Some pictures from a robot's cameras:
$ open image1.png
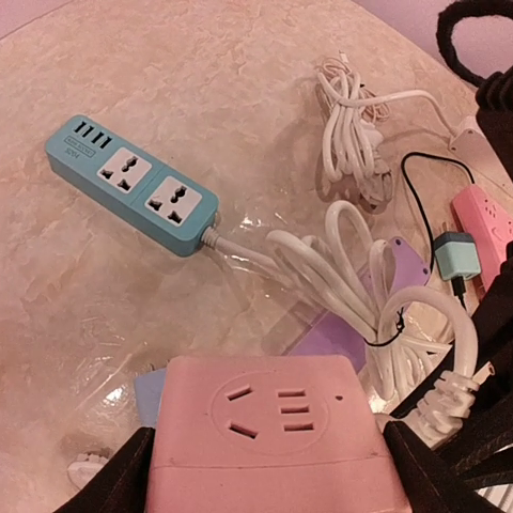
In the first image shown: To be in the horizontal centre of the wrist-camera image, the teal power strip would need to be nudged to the right.
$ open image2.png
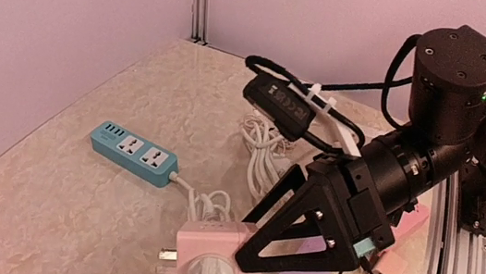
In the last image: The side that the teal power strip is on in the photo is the left.
